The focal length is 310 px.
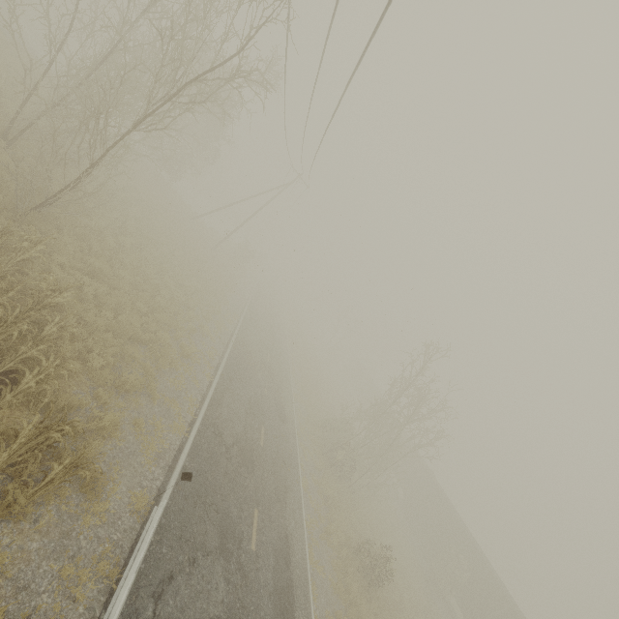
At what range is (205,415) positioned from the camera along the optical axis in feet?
41.1

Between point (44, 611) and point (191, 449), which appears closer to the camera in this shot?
point (44, 611)

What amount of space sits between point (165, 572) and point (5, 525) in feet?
11.5

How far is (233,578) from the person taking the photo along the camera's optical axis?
862cm

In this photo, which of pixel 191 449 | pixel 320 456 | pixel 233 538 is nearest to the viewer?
pixel 233 538

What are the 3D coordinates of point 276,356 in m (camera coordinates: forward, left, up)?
(27.92, 3.01, -4.23)

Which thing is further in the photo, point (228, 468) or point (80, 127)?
point (228, 468)

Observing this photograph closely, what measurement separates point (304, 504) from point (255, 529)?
563 centimetres

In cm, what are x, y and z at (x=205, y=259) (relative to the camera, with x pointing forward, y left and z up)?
(2608, 876, 420)

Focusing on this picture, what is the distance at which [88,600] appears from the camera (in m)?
5.75

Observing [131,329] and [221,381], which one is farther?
[221,381]

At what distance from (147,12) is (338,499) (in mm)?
24293

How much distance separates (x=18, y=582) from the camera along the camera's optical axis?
5.11m

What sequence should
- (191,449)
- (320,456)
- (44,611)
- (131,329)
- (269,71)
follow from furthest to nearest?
(320,456) > (269,71) > (131,329) > (191,449) > (44,611)

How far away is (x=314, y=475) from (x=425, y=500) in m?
20.7

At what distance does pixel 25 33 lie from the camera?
77.0 ft

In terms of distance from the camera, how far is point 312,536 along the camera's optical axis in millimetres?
14562

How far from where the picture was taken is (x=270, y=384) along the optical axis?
21.7m

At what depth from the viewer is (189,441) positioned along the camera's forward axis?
421 inches

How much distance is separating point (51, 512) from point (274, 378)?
17.4m
